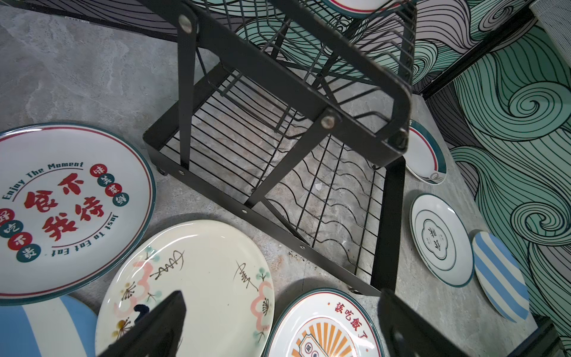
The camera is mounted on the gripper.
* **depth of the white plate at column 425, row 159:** 58.4 cm
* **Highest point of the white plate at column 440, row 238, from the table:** 1.9 cm
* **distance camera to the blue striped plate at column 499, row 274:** 52.8 cm
